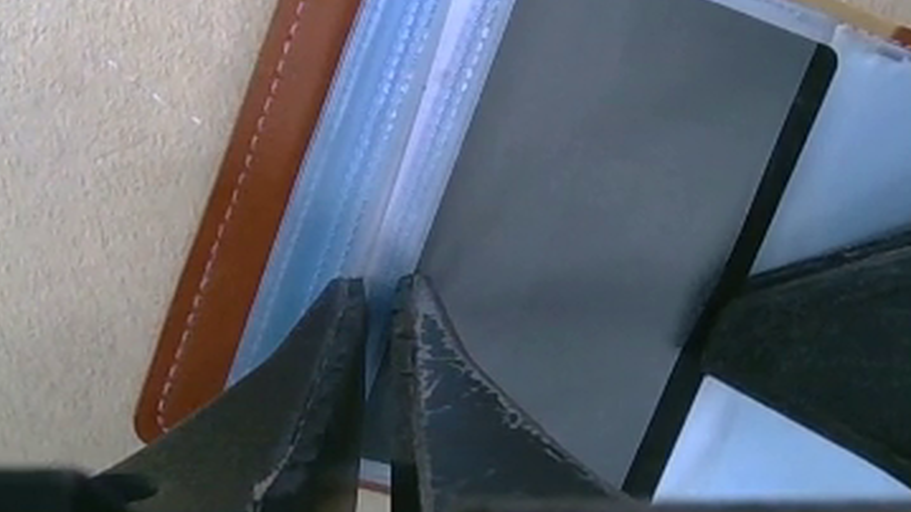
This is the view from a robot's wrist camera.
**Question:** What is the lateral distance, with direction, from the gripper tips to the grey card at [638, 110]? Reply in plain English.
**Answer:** Taken left-right from the claw, the grey card at [638, 110] is located 4.0 cm right.

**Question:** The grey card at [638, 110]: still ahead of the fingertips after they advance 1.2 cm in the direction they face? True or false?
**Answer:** true

